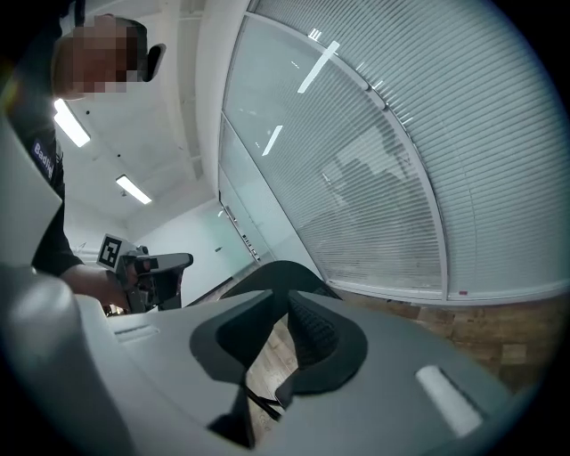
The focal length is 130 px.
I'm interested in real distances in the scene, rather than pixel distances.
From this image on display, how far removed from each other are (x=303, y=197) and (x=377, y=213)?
569mm

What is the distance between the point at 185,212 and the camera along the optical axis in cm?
360.3

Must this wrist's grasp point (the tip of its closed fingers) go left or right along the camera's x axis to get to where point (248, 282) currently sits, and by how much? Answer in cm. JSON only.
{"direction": "left", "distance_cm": 12.5}

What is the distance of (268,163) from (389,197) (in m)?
1.011

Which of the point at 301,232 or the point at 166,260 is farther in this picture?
the point at 301,232

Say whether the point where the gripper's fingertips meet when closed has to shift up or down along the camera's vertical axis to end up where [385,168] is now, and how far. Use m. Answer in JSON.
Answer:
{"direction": "up", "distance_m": 0.323}

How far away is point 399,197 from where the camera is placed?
529mm

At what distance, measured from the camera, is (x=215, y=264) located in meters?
3.767

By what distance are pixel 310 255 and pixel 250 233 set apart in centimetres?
185.8

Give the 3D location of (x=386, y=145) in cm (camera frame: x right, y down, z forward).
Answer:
(45.8, -35.8, 46.2)

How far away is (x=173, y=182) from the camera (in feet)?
10.585

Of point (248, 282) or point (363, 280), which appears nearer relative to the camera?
point (248, 282)

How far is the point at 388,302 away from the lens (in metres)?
0.778

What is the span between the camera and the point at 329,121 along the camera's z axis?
0.594 metres

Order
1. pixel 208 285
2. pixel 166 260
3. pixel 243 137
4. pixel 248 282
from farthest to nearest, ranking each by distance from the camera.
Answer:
pixel 208 285
pixel 243 137
pixel 248 282
pixel 166 260

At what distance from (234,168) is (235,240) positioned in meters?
2.762

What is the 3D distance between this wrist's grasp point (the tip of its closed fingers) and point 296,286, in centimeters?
39.7

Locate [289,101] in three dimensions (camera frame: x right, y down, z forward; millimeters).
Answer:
(35, -793, 674)

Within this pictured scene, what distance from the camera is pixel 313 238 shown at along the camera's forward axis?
1233mm

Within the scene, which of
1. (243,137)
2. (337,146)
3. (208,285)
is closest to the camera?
(337,146)

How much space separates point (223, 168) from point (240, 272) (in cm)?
314.4

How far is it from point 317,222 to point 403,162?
2.406 feet

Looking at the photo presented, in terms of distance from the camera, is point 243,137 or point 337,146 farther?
point 243,137

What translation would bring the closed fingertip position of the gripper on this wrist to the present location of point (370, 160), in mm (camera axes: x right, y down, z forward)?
(429, -373, 453)

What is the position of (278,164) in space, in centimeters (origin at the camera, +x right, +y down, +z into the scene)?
(-5.2, -52.5, 108.8)

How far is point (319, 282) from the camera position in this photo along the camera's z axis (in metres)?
0.488

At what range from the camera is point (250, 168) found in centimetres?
148.3
